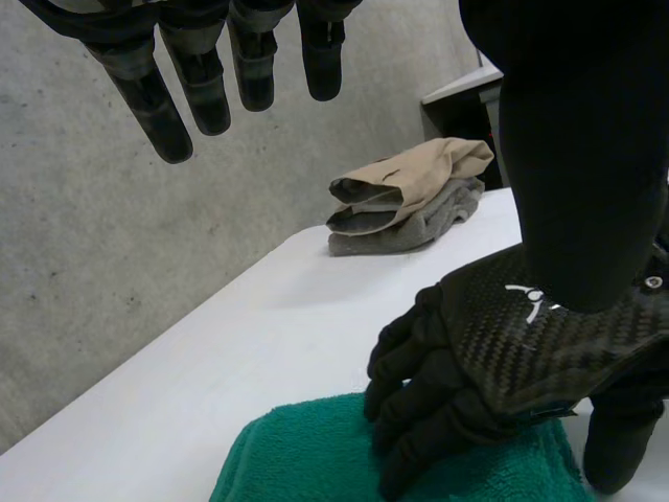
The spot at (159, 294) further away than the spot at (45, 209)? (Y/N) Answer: Y.
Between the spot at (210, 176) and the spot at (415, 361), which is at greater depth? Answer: The spot at (210, 176).
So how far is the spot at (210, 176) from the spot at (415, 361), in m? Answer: 0.693 m.
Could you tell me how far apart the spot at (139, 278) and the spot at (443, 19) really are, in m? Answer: 2.025 m.
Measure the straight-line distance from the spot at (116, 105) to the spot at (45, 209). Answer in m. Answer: 0.212 m.
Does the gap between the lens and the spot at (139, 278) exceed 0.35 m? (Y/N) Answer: Y.
